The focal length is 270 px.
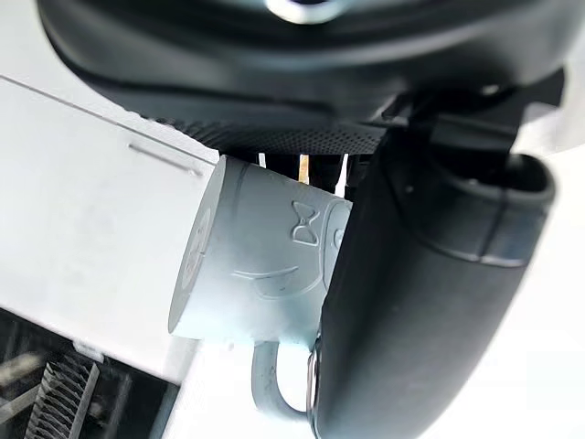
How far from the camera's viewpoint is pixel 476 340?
49mm

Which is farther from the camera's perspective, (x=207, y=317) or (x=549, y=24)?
(x=207, y=317)

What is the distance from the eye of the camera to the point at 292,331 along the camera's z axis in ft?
0.302

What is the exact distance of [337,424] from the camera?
0.068m

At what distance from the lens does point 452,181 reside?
4.0 centimetres

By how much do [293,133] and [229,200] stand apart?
3.0cm

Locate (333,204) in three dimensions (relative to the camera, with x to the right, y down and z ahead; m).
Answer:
(0.011, -0.011, 0.105)

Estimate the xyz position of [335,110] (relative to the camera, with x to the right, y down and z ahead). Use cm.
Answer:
(0.5, -2.1, 4.8)

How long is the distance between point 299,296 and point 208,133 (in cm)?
5.8

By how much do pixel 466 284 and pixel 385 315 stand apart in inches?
0.56

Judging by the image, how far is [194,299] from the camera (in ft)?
0.277

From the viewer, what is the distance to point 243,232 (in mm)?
87

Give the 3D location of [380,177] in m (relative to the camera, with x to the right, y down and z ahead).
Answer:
(0.013, -0.009, 0.047)

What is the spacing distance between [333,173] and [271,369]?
80 millimetres

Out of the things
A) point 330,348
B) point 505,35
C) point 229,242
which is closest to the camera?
point 505,35

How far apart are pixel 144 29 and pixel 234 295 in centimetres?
6.8

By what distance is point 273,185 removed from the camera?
97 mm

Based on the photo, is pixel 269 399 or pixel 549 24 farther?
pixel 269 399

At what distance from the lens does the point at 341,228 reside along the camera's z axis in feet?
0.332

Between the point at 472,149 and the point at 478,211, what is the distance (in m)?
0.011

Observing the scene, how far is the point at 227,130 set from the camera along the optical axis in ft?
0.245

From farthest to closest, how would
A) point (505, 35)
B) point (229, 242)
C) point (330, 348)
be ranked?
point (229, 242) > point (330, 348) > point (505, 35)

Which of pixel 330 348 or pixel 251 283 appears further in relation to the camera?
pixel 251 283
